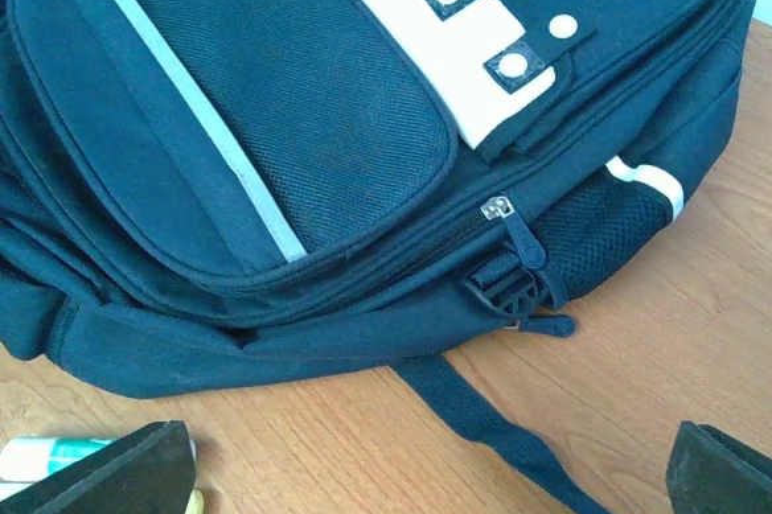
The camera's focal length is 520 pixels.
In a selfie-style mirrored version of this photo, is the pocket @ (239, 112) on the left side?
No
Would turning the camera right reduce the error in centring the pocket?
No
